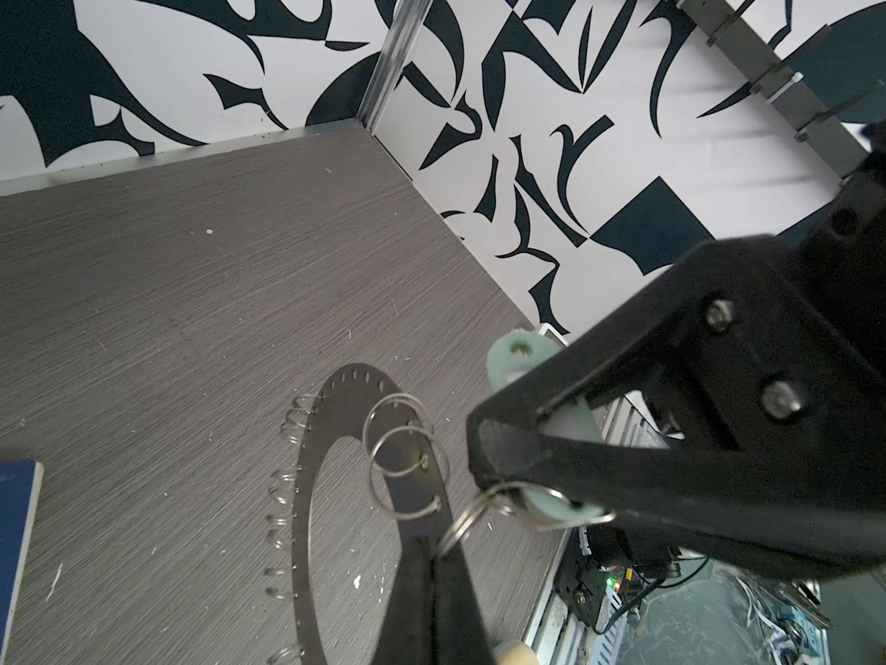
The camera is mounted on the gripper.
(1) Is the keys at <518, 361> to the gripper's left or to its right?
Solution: right
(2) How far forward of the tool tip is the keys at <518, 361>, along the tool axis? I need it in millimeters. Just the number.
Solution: 33
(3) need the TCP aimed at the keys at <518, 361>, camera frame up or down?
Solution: up
